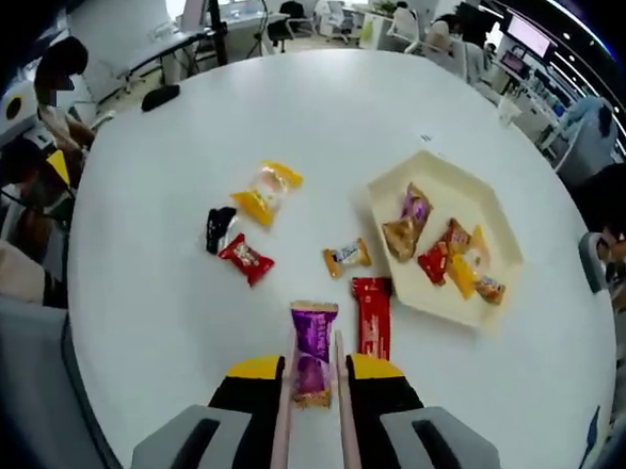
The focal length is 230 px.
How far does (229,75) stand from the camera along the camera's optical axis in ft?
1.341

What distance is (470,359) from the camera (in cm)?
16.3

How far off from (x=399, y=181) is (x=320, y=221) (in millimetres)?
104

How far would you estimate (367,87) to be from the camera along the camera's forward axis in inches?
15.28

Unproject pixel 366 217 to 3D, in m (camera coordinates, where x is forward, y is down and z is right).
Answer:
(0.231, -0.018, 0.056)

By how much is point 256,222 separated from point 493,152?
0.475 meters

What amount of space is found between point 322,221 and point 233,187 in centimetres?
11.0

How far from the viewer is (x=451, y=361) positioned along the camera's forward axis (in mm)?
163

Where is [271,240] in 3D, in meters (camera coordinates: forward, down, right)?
(0.213, 0.005, -0.040)

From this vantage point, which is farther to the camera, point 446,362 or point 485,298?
point 485,298

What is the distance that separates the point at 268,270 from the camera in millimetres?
198

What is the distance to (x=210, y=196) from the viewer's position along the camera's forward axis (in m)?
0.235

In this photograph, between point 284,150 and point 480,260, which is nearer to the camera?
point 480,260

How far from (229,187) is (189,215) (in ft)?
0.185

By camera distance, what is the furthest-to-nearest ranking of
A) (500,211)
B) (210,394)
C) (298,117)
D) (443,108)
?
(443,108) → (298,117) → (500,211) → (210,394)

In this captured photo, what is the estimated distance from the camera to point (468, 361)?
16.2cm

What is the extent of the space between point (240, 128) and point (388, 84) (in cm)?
35.4

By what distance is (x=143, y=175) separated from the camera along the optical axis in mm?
252

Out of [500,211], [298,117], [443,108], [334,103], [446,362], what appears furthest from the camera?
[443,108]

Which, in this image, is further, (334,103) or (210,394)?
(334,103)

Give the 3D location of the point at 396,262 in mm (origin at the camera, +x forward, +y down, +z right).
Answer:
(203, 26, 79)

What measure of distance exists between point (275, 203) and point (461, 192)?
238mm

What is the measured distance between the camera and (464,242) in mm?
205
